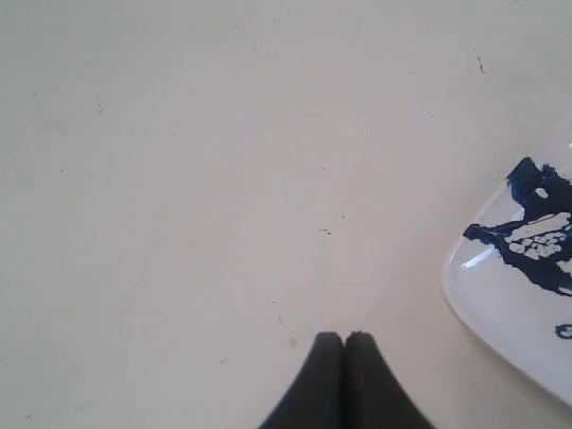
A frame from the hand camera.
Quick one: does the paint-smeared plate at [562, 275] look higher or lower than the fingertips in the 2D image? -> Higher.
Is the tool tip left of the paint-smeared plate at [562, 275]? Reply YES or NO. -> YES.
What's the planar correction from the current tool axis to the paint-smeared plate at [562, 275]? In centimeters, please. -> Right by 11.9 cm, down by 4.9 cm.
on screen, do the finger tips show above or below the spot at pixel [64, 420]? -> Above.
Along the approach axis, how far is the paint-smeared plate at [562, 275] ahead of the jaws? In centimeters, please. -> Approximately 15.4 cm.
